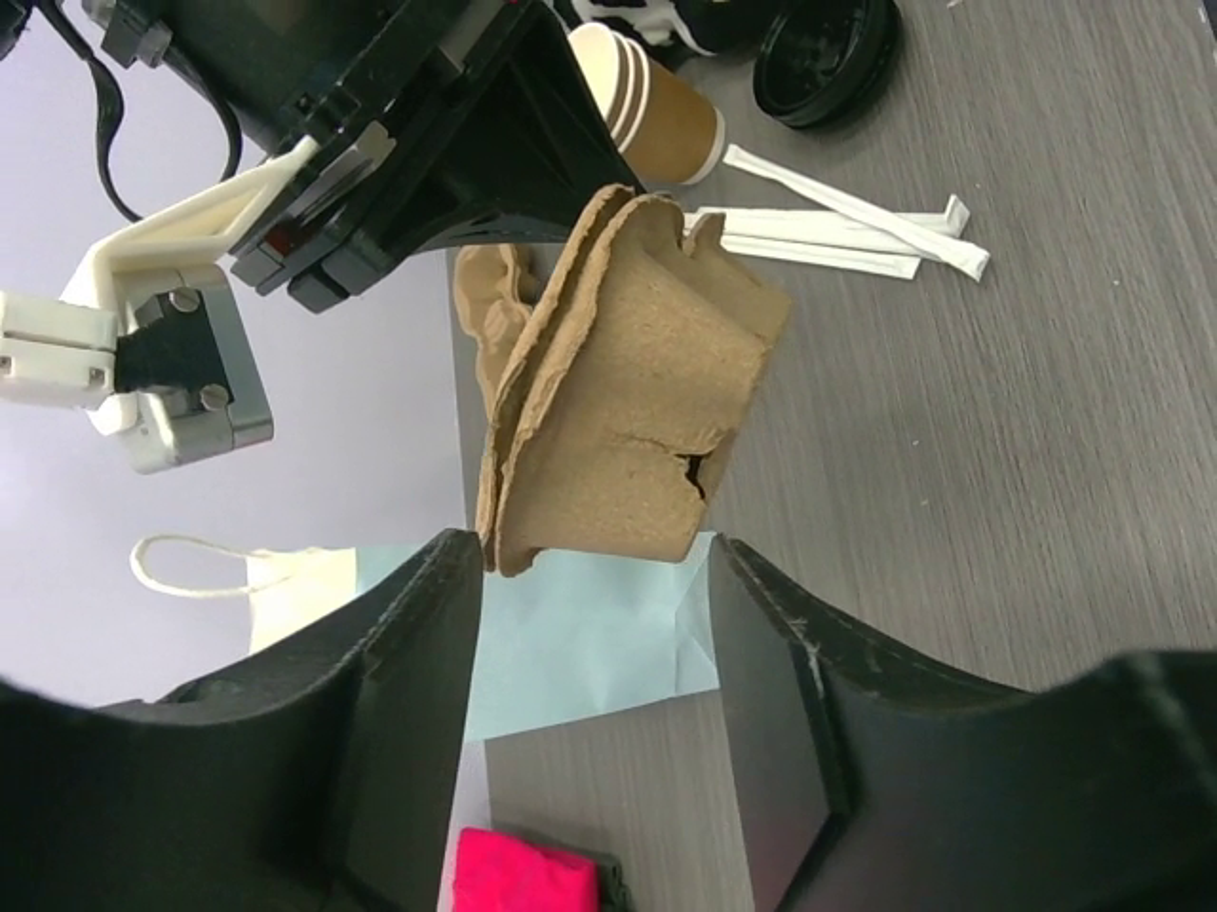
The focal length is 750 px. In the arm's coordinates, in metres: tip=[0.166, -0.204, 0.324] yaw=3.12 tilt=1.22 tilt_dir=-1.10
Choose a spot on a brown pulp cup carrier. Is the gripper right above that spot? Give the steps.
Brown pulp cup carrier: at (643, 346)
Going straight down, the gripper lands at: (1132, 537)
Gap right in the image ≈ -0.005 m
Gap up in the image ≈ 0.046 m
Image right, in the arm's axes = (cos(yaw), sin(yaw)) = (cos(3.12), sin(3.12)) = (-1.000, 0.022)
Image up, in the arm's axes = (-sin(yaw), cos(yaw)) = (-0.022, -1.000)
Move = gap right × image right + gap up × image up = -0.005 × (-1.000, 0.022) + 0.046 × (-0.022, -1.000) = (0.004, -0.046) m
Goal = tip + move = (0.166, -0.204) + (0.004, -0.046) = (0.170, -0.250) m
Length of the move = √(0.004² + (-0.046)²) = 0.046 m
Lined up (within 0.02 m)? 0.046 ≥ 0.02, so no
